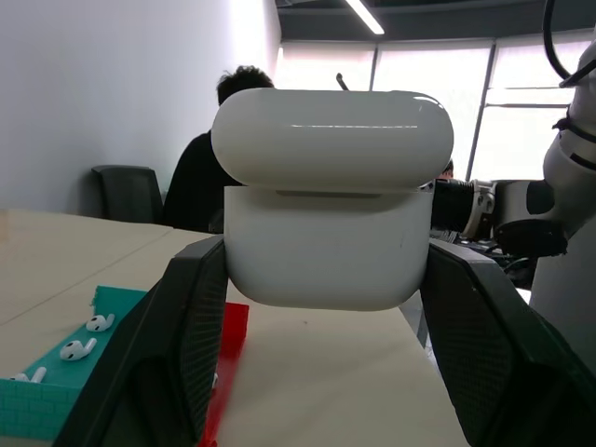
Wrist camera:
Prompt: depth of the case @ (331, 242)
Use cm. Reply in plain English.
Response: The range from the camera to the case @ (331, 242) is 8.7 cm.

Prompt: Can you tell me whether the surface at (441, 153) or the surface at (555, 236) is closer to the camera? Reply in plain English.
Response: Comparing the surface at (441, 153) with the surface at (555, 236), the nearer to the camera is the surface at (441, 153).

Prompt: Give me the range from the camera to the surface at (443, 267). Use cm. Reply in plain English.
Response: The depth of the surface at (443, 267) is 8.5 cm.

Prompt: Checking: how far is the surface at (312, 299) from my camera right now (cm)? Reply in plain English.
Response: The surface at (312, 299) has a depth from the camera of 9.1 cm.

